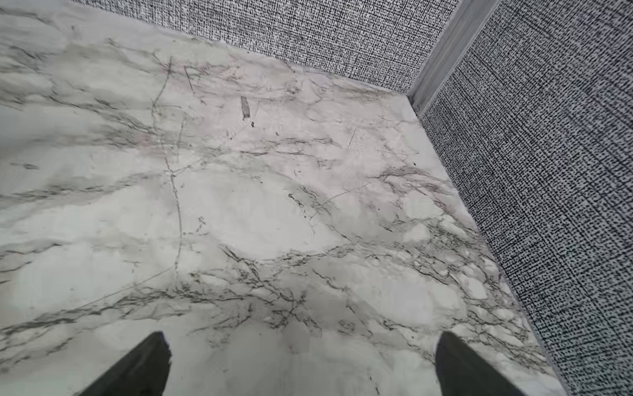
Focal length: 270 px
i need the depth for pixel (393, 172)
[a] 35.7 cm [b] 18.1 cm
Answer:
[a]
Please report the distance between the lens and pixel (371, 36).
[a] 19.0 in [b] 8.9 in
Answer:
[a]
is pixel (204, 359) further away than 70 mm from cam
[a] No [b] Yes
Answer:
[b]
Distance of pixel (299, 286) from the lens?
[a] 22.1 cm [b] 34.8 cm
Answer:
[a]
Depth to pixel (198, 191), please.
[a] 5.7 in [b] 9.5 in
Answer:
[b]
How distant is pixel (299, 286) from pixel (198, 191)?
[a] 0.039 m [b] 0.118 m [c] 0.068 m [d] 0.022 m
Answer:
[b]
